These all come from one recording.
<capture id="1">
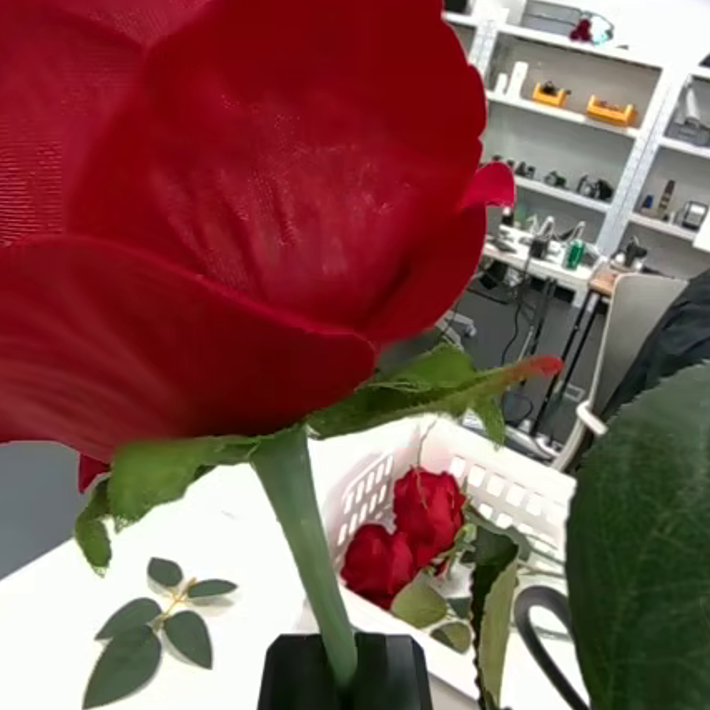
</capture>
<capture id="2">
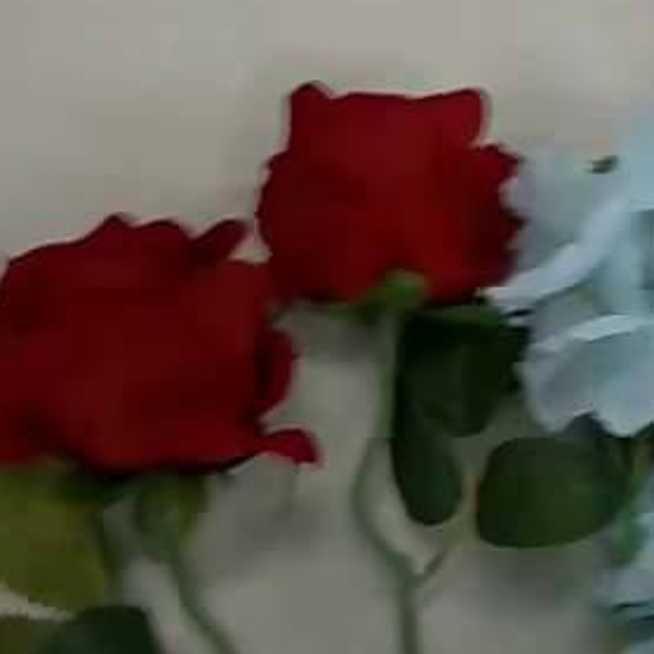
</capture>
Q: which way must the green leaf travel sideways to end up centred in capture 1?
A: right
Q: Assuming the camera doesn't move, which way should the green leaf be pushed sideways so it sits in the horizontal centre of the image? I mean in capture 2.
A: right
